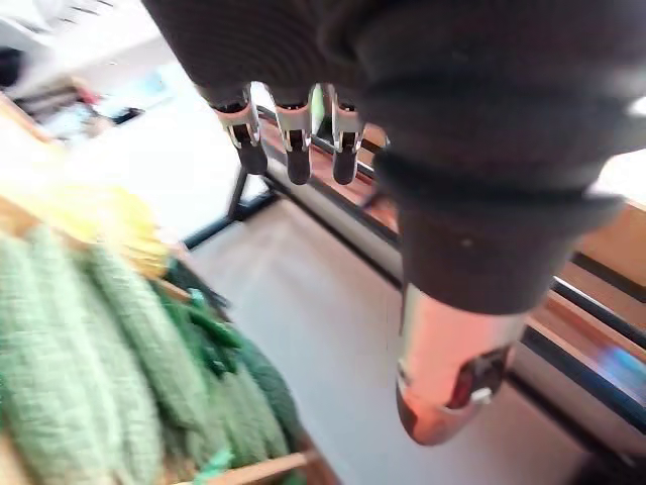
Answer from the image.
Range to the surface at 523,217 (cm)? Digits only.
4.9
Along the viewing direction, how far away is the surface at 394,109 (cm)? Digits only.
5.4
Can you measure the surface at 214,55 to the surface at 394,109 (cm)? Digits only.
5.0
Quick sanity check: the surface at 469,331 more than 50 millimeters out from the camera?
Yes
